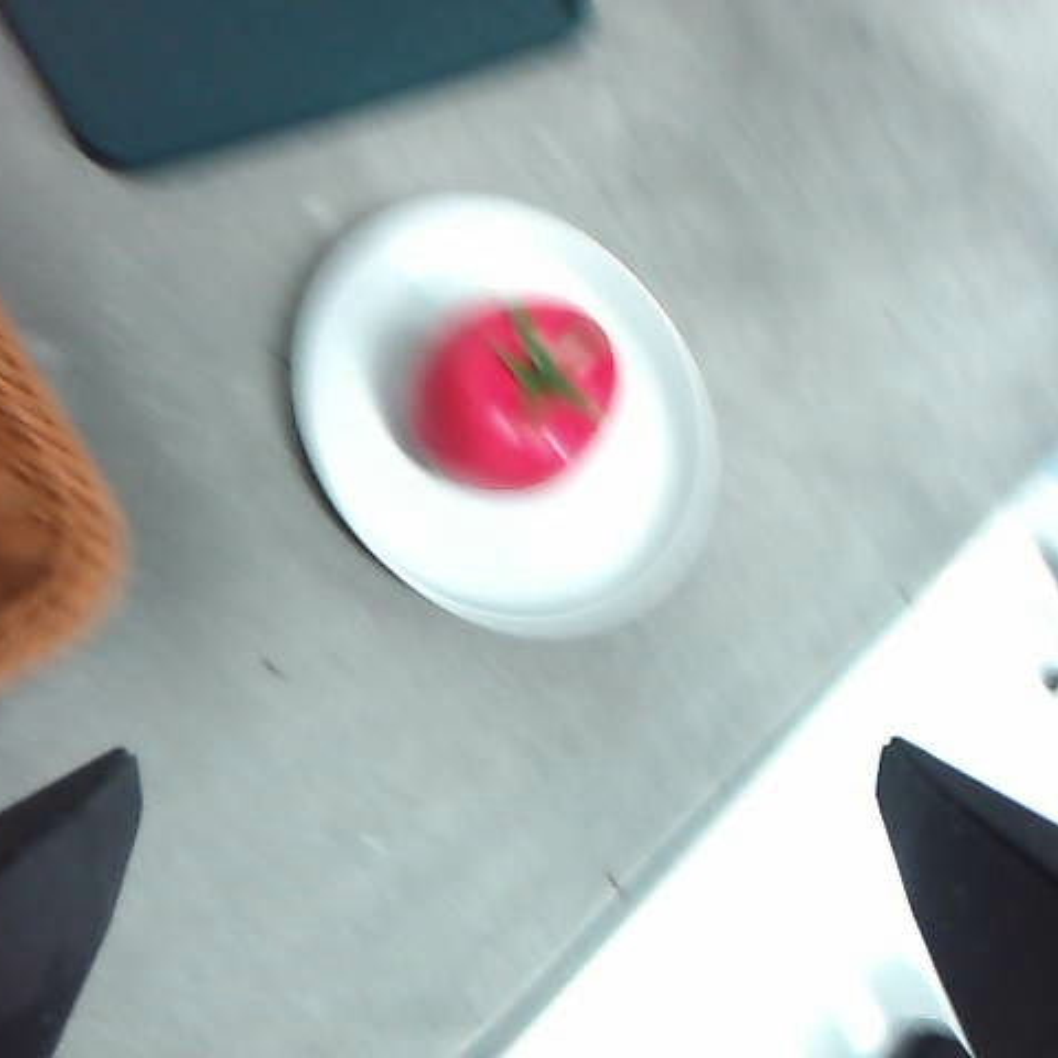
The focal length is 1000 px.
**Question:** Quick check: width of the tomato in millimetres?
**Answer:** 76 millimeters

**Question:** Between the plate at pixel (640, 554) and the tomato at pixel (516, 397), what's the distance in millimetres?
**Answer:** 105 millimeters

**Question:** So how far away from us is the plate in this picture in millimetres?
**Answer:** 429 millimeters

